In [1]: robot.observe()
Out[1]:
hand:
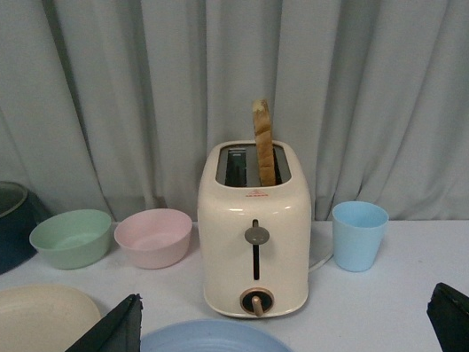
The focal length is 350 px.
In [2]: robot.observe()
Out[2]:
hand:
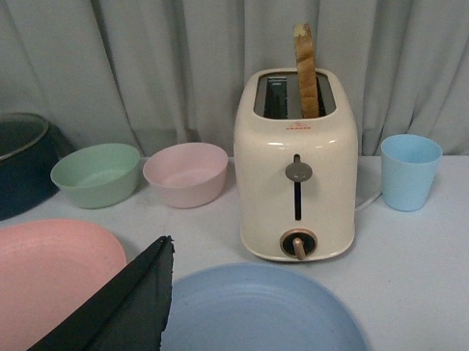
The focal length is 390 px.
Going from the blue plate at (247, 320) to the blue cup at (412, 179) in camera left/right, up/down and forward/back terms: 19.2 centimeters to the right, 12.8 centimeters up and 10.6 centimeters forward.
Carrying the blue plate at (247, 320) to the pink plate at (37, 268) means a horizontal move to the left in the frame.
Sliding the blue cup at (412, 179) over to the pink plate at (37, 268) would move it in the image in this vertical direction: down.
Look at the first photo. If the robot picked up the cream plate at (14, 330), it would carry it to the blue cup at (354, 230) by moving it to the right in the frame.
